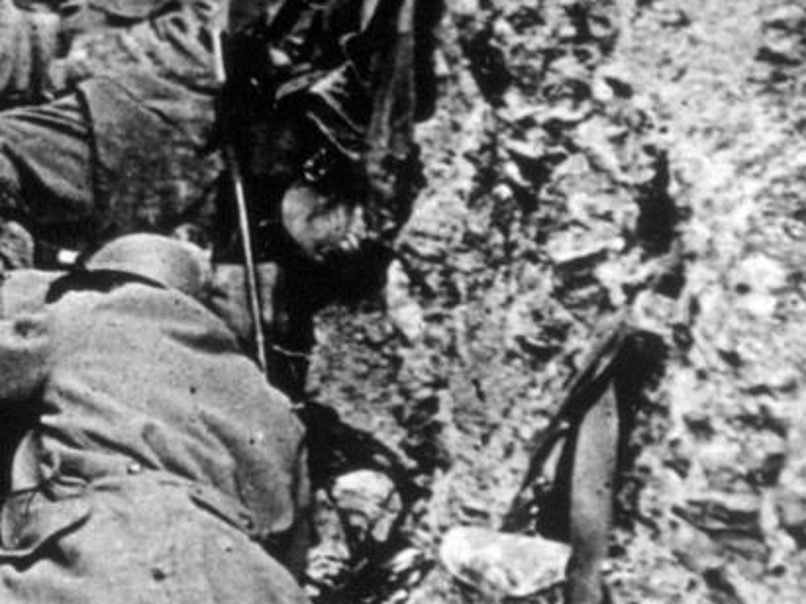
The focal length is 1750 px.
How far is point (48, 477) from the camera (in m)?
2.54
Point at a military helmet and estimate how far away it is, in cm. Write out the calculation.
Position in the image: (155, 263)
Endpoints: (91, 253), (208, 273)
Size in pixels = √((208 − 91)² + (273 − 253)²) = 119 px
True size ≈ 18.5 cm
Depth = focal length × true size ÷ size in pixels = 1750 × 18.5 ÷ 119 = 272.1 cm
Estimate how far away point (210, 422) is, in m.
2.58
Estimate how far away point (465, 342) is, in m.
2.69
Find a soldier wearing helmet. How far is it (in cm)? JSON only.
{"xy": [97, 67], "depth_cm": 289.4}
